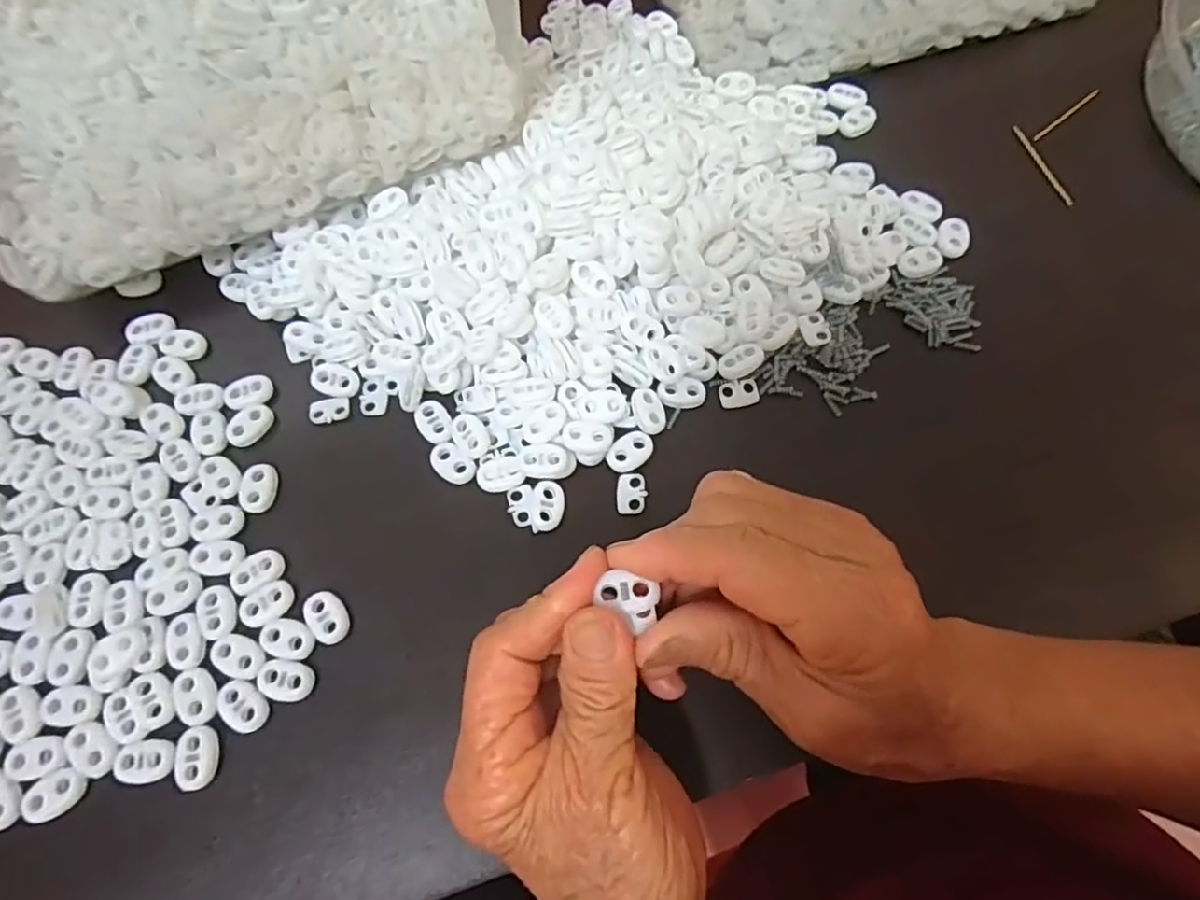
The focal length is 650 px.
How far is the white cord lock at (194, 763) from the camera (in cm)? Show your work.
Opposite edges: (196, 726), (196, 791)
Real size ≈ 2.5 cm
Size in pixels = 791 - 726 = 65 px
Depth = focal length · real size / size in pixels = 650 · 2.5 / 65 = 25.0 cm
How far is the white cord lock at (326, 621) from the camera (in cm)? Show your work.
Opposite edges: (325, 590), (325, 645)
Real size ≈ 2.3 cm
Size in pixels = 645 - 590 = 55 px
Depth = focal length · real size / size in pixels = 650 · 2.3 / 55 = 27.2 cm
